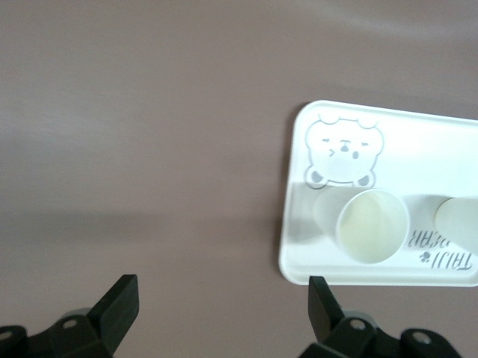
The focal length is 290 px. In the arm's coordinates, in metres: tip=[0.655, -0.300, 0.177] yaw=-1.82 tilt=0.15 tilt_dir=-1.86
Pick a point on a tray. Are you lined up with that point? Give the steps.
Tray: at (426, 159)
Spot straight below the gripper: (209, 222)
Gap right in the picture ≈ 0.277 m
Gap up in the picture ≈ 0.068 m
Picture right, in the arm's axes = (cos(yaw), sin(yaw)) = (cos(-1.82), sin(-1.82)) = (-0.247, -0.969)
Picture up, in the arm's axes = (-sin(yaw), cos(yaw)) = (0.969, -0.247)
Move = gap right × picture right + gap up × picture up = 0.277 × (-0.247, -0.969) + 0.068 × (0.969, -0.247) = (-0.003, -0.285) m
Target = tip + move = (0.655, -0.300) + (-0.003, -0.285) = (0.652, -0.585) m
Distance to move = √((-0.003)² + (-0.285)²) = 0.285 m
Lined up (within 0.02 m)? 0.285 ≥ 0.02, so no
